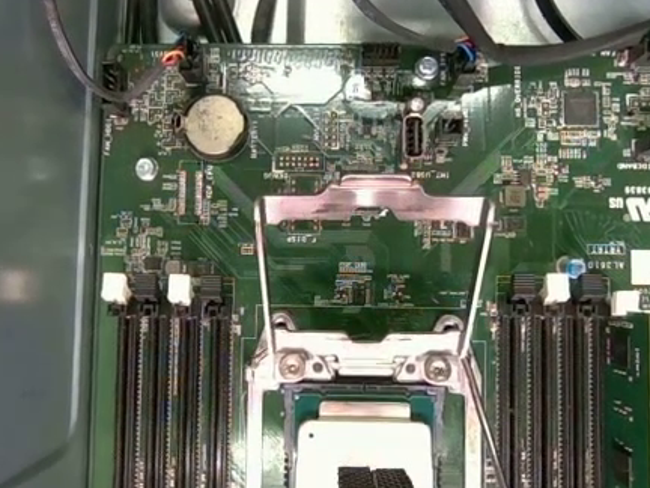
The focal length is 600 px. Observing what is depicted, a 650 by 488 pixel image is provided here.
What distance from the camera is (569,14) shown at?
214 mm

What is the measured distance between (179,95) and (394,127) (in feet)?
0.245

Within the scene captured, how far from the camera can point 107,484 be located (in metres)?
0.194

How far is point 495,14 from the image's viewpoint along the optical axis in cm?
21.6

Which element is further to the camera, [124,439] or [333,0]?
[333,0]

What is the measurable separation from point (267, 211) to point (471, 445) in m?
0.102

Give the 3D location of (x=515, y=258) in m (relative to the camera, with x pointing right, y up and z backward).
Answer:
(0.063, -0.005, -0.197)

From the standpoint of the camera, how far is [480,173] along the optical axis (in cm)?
19.9

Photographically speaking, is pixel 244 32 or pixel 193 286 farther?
pixel 244 32

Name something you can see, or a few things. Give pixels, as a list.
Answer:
- cpu cover (373, 205)

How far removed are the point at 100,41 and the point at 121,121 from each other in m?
0.028

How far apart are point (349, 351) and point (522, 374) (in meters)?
0.057

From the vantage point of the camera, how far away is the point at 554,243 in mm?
197

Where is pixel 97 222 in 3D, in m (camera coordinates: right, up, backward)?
(-0.078, 0.007, -0.203)

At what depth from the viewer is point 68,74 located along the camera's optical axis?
0.185 meters

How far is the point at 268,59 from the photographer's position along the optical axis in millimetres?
204

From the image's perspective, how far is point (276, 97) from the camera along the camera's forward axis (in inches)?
7.98
